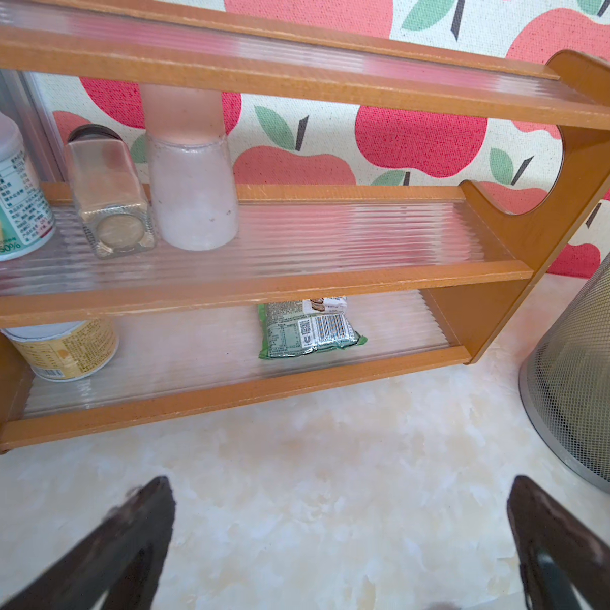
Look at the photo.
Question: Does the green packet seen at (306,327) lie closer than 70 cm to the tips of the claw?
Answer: yep

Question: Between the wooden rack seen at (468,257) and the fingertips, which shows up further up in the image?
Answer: The wooden rack seen at (468,257) is further up in the image.

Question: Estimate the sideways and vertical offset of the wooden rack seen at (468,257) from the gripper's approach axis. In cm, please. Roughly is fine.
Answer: In gripper coordinates, pointing the fingers straight at the wooden rack seen at (468,257) calls for a shift of 12 cm right and 3 cm down.

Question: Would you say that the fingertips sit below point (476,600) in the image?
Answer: Nope.

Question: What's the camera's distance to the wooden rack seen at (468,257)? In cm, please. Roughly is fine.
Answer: It's roughly 34 cm from the lens.

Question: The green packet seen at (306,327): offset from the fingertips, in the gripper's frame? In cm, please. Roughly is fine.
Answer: Go 4 cm left, 11 cm down and 27 cm forward.

